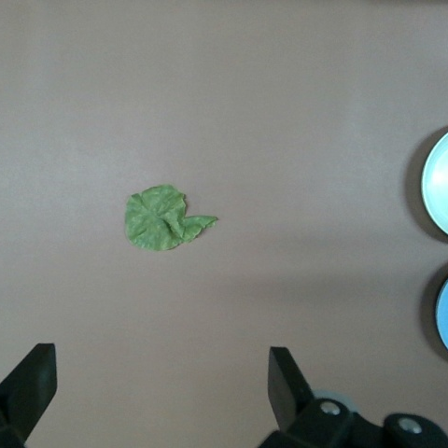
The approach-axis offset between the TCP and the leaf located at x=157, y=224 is 17.1 inches.
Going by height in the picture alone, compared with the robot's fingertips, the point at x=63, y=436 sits lower.
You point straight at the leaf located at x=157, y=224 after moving 1.5 inches to the left and 1.2 inches up.
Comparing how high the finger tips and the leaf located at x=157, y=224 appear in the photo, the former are lower.
